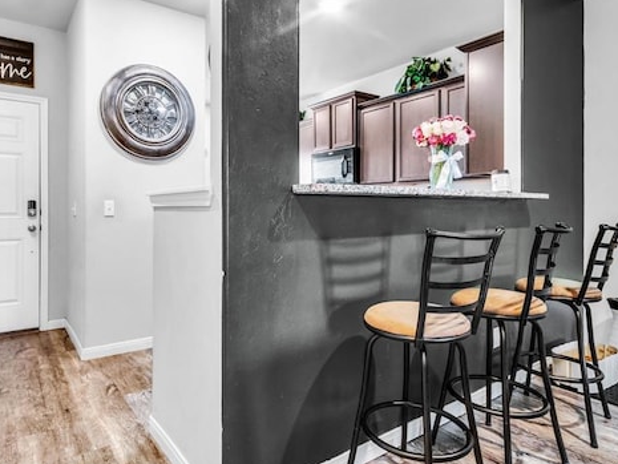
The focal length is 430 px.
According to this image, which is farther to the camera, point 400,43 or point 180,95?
point 400,43

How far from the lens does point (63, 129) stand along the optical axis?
3.59 m

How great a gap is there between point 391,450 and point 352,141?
374 centimetres

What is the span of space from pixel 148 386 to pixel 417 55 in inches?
157

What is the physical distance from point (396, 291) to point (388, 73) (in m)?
3.76

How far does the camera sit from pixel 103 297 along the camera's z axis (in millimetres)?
2992

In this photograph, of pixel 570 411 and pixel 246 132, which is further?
pixel 570 411

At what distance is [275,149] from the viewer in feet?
4.72

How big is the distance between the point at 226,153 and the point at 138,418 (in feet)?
4.99

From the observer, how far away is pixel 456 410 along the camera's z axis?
2.23 metres

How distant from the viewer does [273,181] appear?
1431mm

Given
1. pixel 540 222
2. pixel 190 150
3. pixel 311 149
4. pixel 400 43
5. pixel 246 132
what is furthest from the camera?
pixel 311 149

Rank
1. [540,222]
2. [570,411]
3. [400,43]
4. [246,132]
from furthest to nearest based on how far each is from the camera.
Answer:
1. [400,43]
2. [540,222]
3. [570,411]
4. [246,132]

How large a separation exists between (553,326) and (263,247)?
8.20 feet

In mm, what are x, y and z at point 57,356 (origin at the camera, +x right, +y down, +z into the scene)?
(-1798, 893, 2921)

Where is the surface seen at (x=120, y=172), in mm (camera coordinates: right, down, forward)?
(-1397, -441, 3060)

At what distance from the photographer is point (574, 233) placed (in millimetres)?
3337

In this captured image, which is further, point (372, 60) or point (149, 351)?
point (372, 60)

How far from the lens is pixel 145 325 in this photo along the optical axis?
3.21 m

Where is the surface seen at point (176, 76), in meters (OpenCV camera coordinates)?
(-1.05, -1.23, 3.31)

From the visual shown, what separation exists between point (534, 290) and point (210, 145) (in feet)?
5.21

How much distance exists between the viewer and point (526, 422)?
7.24ft

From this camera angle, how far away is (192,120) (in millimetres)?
3376
